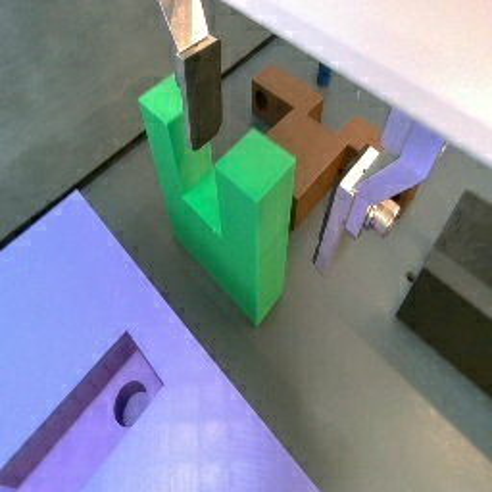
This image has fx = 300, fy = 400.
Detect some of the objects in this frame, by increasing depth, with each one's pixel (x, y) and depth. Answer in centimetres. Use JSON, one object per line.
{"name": "green U-shaped block", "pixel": [233, 214], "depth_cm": 16.3}
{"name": "purple board with slot", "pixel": [104, 389], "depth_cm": 17.1}
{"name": "black block", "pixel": [448, 304], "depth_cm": 18.0}
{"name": "brown block", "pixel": [293, 108], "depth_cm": 29.1}

